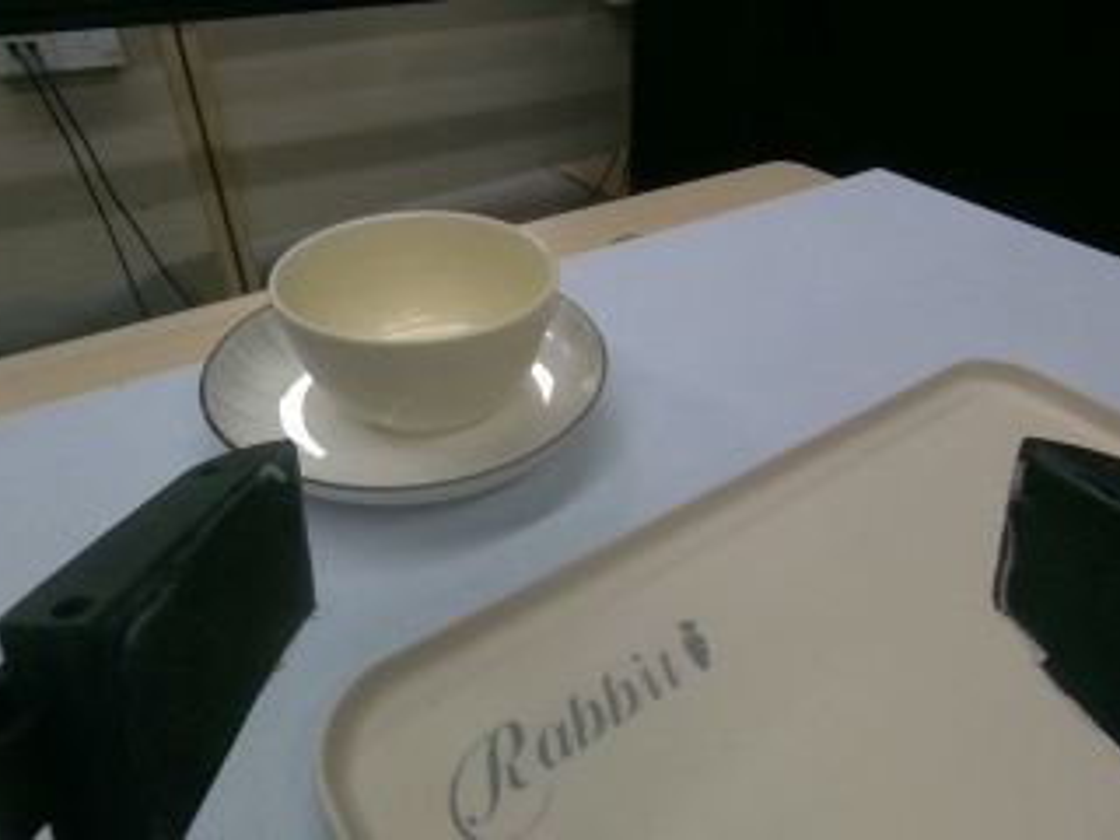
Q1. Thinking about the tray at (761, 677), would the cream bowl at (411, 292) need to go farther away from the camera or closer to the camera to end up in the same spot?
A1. closer

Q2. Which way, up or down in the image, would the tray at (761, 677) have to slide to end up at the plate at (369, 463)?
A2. up

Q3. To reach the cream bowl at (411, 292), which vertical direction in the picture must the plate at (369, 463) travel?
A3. up

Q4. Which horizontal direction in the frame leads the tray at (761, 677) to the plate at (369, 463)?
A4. left

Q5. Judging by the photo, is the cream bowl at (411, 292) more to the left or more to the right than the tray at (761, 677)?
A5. left

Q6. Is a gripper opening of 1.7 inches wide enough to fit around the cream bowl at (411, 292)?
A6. no

